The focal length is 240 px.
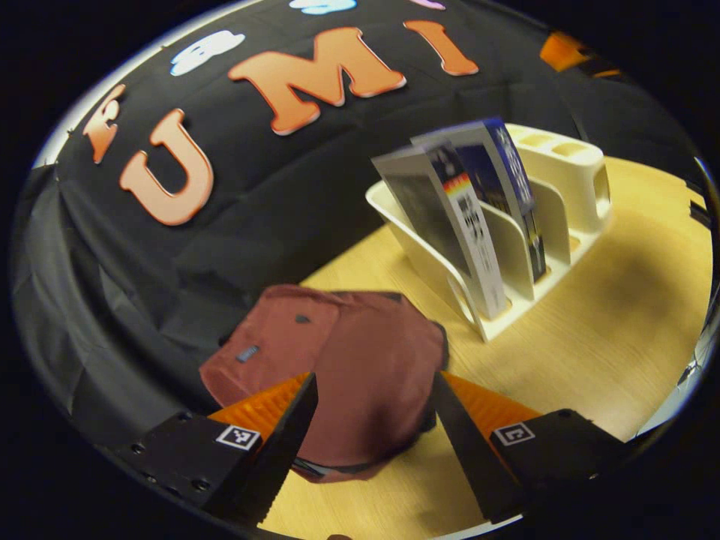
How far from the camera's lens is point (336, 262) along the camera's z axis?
722 mm

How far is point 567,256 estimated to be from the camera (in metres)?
0.252

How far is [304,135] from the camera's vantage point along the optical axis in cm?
48.5

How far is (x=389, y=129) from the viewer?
19.64 inches

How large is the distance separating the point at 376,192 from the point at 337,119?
10.38 inches

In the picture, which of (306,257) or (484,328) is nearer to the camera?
(484,328)

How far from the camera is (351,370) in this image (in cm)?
29.3

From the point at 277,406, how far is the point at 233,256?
0.646m

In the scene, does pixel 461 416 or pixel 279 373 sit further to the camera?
pixel 279 373

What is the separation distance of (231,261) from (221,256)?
0.036 metres

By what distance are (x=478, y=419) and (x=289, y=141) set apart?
0.638 metres

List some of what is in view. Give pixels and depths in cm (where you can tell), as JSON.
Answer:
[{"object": "schoolbag", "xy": [352, 367], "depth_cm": 29.6}, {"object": "wooden table", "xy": [607, 330]}]

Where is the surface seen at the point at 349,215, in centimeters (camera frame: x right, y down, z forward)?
(-2.9, -17.4, 65.9)

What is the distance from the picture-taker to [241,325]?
0.482 meters

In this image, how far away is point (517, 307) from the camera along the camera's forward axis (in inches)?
10.88

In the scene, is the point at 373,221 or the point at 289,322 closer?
the point at 289,322

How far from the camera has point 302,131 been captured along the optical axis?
0.477 meters

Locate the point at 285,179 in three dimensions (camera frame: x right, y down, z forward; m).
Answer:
(-0.192, -0.264, 0.557)
